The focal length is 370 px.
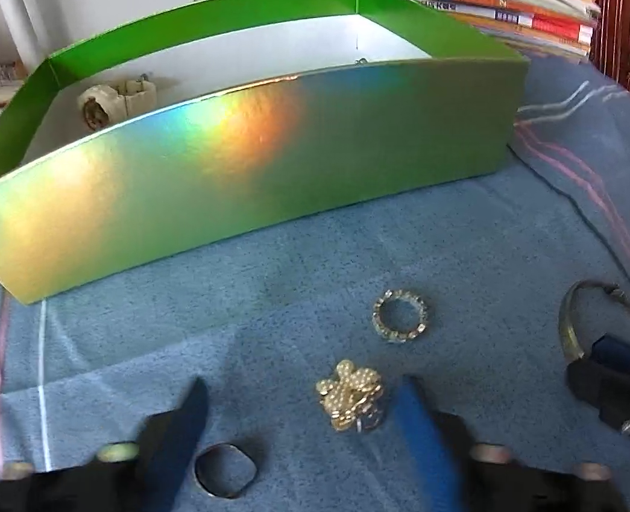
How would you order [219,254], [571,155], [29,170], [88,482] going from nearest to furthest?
[88,482] → [29,170] → [219,254] → [571,155]

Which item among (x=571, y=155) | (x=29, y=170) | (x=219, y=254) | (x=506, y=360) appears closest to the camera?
(x=29, y=170)

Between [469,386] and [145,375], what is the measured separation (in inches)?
4.87

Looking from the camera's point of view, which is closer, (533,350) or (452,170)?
(533,350)

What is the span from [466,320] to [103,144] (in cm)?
15.1

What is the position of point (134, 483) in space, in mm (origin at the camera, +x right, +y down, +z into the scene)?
(-39, 48, 62)

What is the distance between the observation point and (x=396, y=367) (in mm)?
128

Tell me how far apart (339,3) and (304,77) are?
0.221 metres

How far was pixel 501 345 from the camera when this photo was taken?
0.429 ft

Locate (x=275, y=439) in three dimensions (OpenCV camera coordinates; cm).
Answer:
(-1.3, 6.1, 11.3)

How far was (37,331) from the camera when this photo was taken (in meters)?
0.141

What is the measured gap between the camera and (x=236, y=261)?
0.161 metres

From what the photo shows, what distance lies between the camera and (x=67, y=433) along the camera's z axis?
0.365ft

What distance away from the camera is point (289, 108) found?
12.6 centimetres

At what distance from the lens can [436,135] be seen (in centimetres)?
15.9

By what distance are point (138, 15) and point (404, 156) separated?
0.445m

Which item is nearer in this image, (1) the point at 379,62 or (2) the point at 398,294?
(1) the point at 379,62

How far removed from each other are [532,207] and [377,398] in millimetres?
138

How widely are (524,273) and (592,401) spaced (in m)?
0.068

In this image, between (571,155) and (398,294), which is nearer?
(398,294)

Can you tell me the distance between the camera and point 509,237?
0.165 meters

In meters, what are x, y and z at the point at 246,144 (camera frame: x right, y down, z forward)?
(-0.025, -0.042, 0.132)

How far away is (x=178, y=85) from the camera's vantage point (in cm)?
27.6
